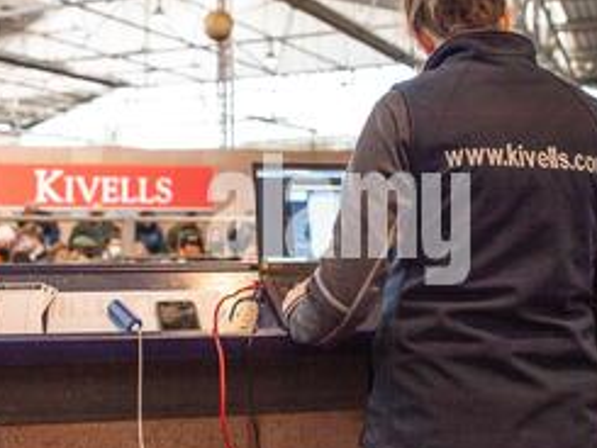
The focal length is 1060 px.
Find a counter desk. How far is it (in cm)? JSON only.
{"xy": [193, 359], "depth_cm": 205.4}
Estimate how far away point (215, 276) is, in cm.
222.1
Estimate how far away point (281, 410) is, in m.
2.187
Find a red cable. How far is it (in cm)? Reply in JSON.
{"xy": [225, 402], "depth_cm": 212.0}
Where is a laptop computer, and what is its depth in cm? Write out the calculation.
Pixel: (293, 222)
Edge pixels: (274, 310), (308, 164)
Apparent size = √((308 − 274)² + (310 − 164)²) = 150 px
Real size ≈ 30.4 cm
Depth = focal length × real size ÷ apparent size = 1060 × 30.4 ÷ 150 = 214.8 cm
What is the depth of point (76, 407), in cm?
211.7
